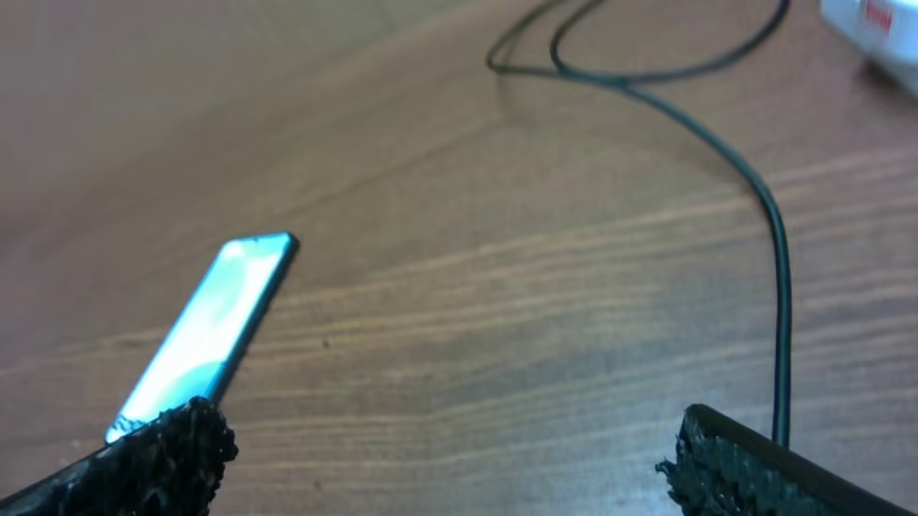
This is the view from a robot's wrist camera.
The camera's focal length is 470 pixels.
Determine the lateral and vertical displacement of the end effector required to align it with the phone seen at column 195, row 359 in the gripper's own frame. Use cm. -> left by 16.4 cm, down by 10.9 cm
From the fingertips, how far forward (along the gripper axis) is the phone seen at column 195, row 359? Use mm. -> approx. 165 mm
